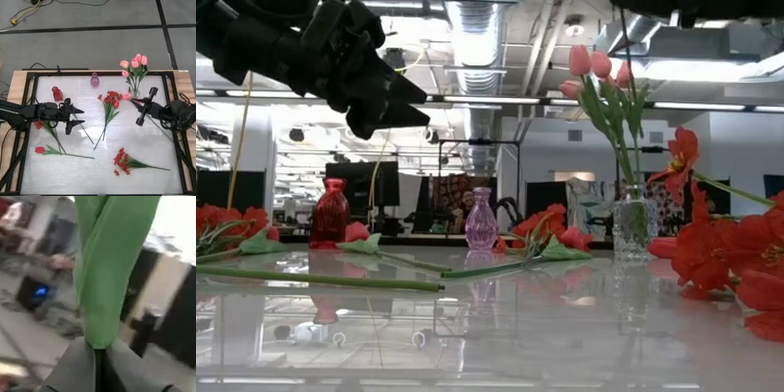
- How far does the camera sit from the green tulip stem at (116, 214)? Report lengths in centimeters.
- about 10 cm
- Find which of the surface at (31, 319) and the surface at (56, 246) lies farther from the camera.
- the surface at (56, 246)
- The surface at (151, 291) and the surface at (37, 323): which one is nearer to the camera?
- the surface at (37, 323)
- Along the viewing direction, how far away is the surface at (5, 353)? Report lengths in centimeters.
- about 343 cm
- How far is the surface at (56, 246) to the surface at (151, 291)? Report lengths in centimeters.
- about 172 cm
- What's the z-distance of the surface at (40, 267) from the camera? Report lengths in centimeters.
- about 602 cm
